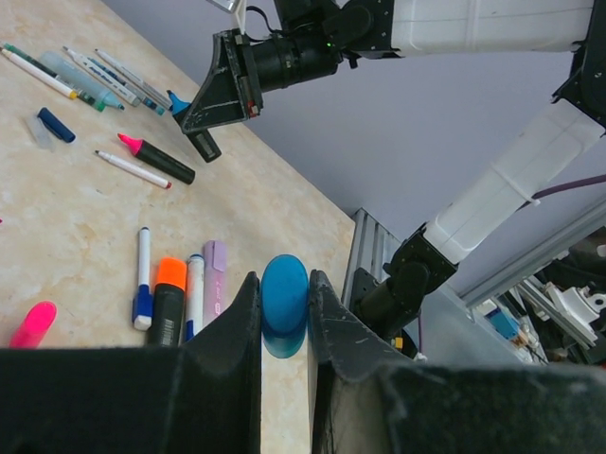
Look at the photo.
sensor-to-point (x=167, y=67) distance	67.6 centimeters
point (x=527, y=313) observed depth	122.6 centimeters
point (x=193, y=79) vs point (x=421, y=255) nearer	point (x=421, y=255)
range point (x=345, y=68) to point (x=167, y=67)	30.5 centimeters
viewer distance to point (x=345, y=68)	72.1 centimeters
